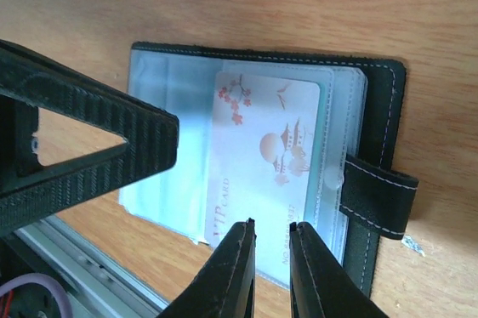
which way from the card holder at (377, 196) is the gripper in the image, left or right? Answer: left
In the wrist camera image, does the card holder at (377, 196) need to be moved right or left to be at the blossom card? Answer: left
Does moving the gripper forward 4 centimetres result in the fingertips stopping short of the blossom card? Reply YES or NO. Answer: YES
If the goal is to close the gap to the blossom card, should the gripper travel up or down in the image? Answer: up
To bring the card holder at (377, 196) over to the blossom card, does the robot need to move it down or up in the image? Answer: up
